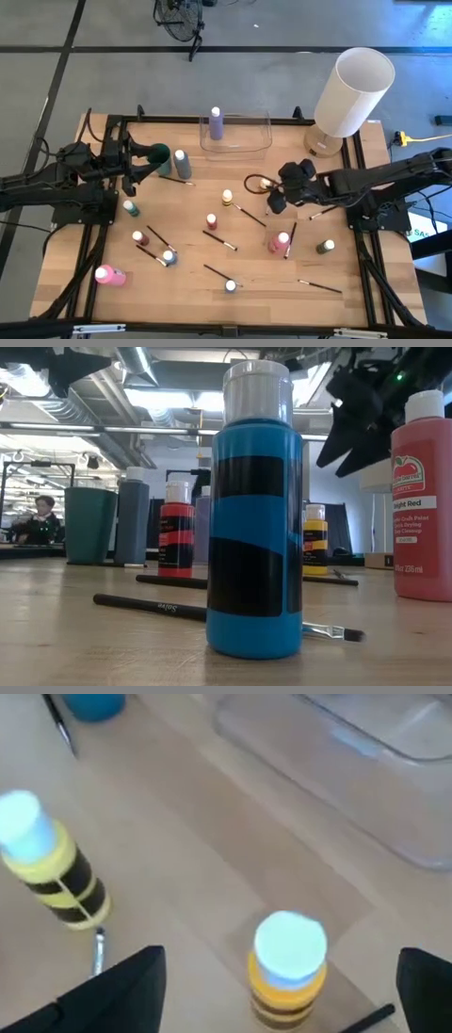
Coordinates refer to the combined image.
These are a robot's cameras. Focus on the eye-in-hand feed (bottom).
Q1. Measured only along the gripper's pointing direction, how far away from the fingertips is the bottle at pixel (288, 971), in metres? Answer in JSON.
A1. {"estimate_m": 0.042}

